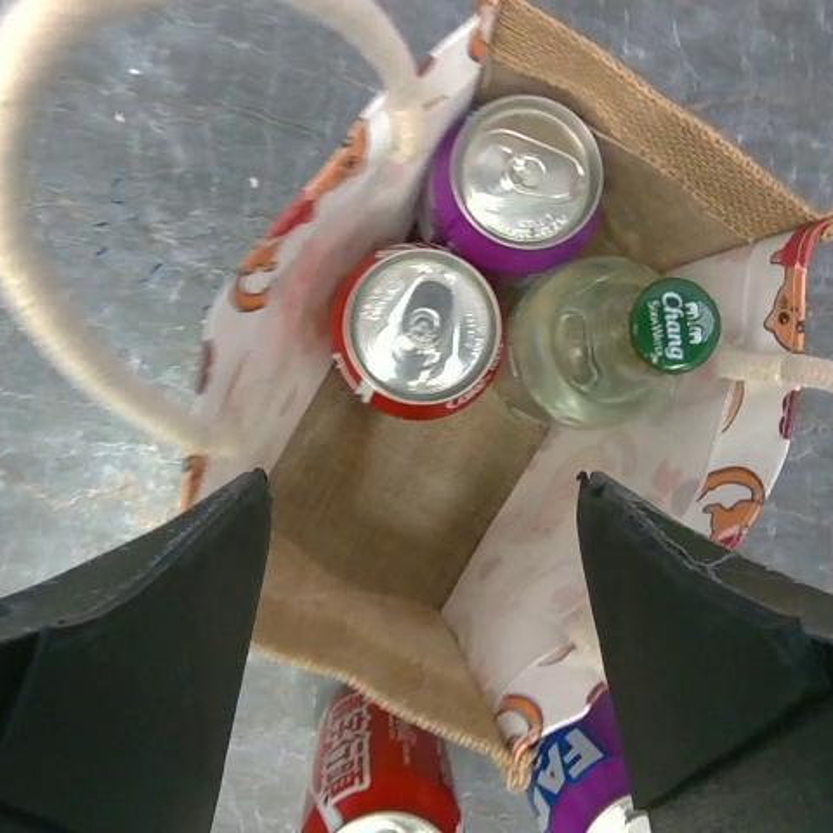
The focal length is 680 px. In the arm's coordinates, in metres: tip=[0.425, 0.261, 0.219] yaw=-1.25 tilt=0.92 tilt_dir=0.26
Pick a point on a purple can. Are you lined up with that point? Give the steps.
Purple can: at (578, 793)
Going straight down, the gripper lands at: (392, 464)
Offset right in the picture ~ 0.069 m
Offset up in the picture ~ -0.123 m
Picture right, in the arm's axes = (cos(yaw), sin(yaw)) = (cos(-1.25), sin(-1.25)) = (0.315, -0.949)
Picture up, in the arm's axes = (-sin(yaw), cos(yaw)) = (0.949, 0.315)
Move = offset right * picture right + offset up * picture up = 0.069 * (0.315, -0.949) + (-0.123) * (0.949, 0.315) = (-0.095, -0.104) m
Goal = tip + move = (0.425, 0.261) + (-0.095, -0.104) = (0.330, 0.157) m
Length of the move = sqrt((-0.095)**2 + (-0.104)**2) = 0.141 m
Lined up (within 0.02 m)? 0.141 >= 0.02, so no
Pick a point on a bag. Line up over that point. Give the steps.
Bag: at (424, 550)
Going straight down, the gripper lands at: (392, 464)
Offset right in the picture ~ 0.017 m
Offset up in the picture ~ -0.045 m
Picture right, in the arm's axes = (cos(yaw), sin(yaw)) = (cos(-1.25), sin(-1.25)) = (0.315, -0.949)
Picture up, in the arm's axes = (-sin(yaw), cos(yaw)) = (0.949, 0.315)
Move = offset right * picture right + offset up * picture up = 0.017 * (0.315, -0.949) + (-0.045) * (0.949, 0.315) = (-0.037, -0.030) m
Goal = tip + move = (0.425, 0.261) + (-0.037, -0.030) = (0.388, 0.231) m
Length of the move = sqrt((-0.037)**2 + (-0.030)**2) = 0.048 m
Lined up already (within 0.02 m)? 0.048 >= 0.02, so no
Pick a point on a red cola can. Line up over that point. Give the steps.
Red cola can: at (417, 313)
Going straight down, the gripper lands at: (392, 464)
Offset right in the picture ~ 0.005 m
Offset up in the picture ~ 0.055 m
Picture right, in the arm's axes = (cos(yaw), sin(yaw)) = (cos(-1.25), sin(-1.25)) = (0.315, -0.949)
Picture up, in the arm's axes = (-sin(yaw), cos(yaw)) = (0.949, 0.315)
Move = offset right * picture right + offset up * picture up = 0.005 * (0.315, -0.949) + 0.055 * (0.949, 0.315) = (0.054, 0.013) m
Goal = tip + move = (0.425, 0.261) + (0.054, 0.013) = (0.479, 0.274) m
Length of the move = sqrt(0.054**2 + 0.013**2) = 0.056 m
Lined up already (within 0.02 m)? 0.056 >= 0.02, so no
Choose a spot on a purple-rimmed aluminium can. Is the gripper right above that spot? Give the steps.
Purple-rimmed aluminium can: at (512, 191)
Going straight down, the gripper lands at: (392, 464)
Offset right in the picture ~ 0.038 m
Offset up in the picture ~ 0.099 m
Picture right, in the arm's axes = (cos(yaw), sin(yaw)) = (cos(-1.25), sin(-1.25)) = (0.315, -0.949)
Picture up, in the arm's axes = (-sin(yaw), cos(yaw)) = (0.949, 0.315)
Move = offset right * picture right + offset up * picture up = 0.038 * (0.315, -0.949) + 0.099 * (0.949, 0.315) = (0.106, -0.005) m
Goal = tip + move = (0.425, 0.261) + (0.106, -0.005) = (0.531, 0.256) m
Length of the move = sqrt(0.106**2 + (-0.005)**2) = 0.106 m
Lined up (within 0.02 m)? 0.106 >= 0.02, so no
